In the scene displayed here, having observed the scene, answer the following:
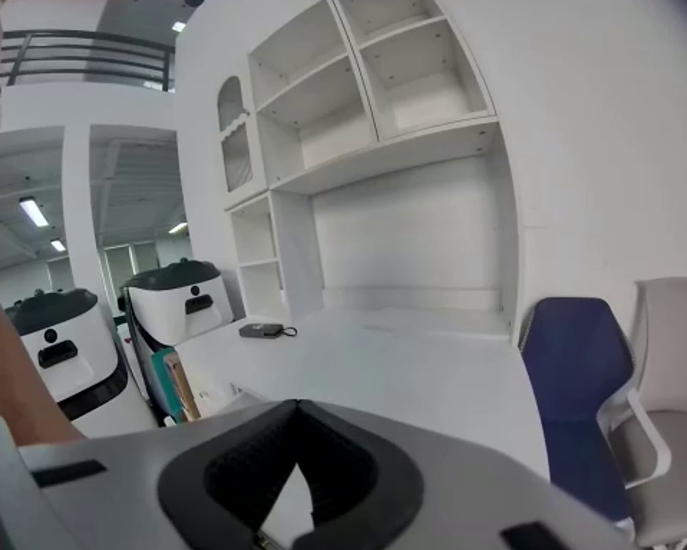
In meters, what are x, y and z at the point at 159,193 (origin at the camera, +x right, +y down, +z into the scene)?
(-3.145, -1.552, 2.899)

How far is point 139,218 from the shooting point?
3.566 meters

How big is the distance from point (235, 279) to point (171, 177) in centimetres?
278.0

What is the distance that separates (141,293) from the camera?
80.8cm

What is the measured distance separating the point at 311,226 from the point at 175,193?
3.886m

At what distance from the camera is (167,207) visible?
360.7cm

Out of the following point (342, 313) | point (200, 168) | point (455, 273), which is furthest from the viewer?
point (200, 168)

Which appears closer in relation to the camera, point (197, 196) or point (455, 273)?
point (455, 273)

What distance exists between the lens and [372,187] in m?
0.821

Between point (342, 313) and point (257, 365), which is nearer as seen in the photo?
point (257, 365)

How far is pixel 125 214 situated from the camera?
302.4 cm

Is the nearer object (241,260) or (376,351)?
(376,351)

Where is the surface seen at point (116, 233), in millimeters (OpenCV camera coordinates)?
(-5434, -1197, 3548)

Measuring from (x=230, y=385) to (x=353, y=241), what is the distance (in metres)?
0.689

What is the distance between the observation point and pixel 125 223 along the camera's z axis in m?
3.416

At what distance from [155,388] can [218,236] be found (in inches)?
42.97

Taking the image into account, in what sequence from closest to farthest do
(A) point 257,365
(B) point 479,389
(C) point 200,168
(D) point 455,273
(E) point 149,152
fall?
(B) point 479,389 → (A) point 257,365 → (D) point 455,273 → (C) point 200,168 → (E) point 149,152

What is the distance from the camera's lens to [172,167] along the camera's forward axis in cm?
236.3

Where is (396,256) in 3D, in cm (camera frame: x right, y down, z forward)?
(19.9, -7.1, 82.4)

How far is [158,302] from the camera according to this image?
0.820 m

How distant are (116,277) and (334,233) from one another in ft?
22.641

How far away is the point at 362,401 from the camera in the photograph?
0.359 m

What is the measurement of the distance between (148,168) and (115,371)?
293.5cm
